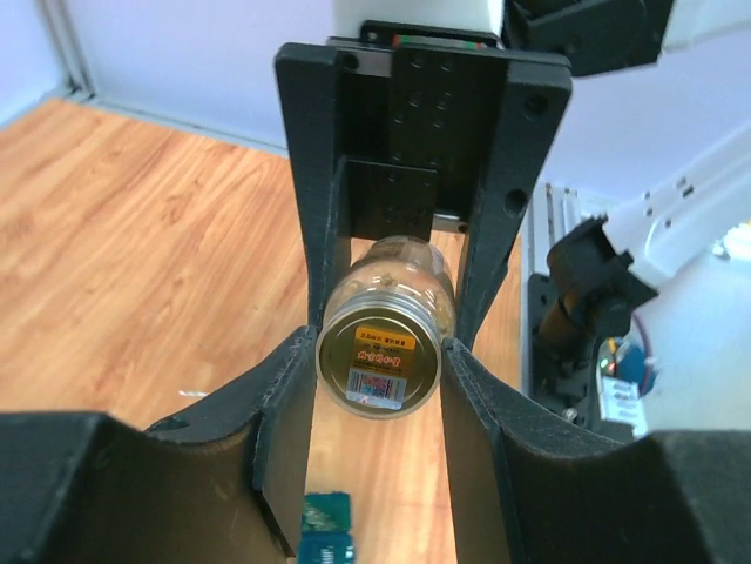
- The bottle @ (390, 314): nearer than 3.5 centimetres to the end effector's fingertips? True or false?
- True.
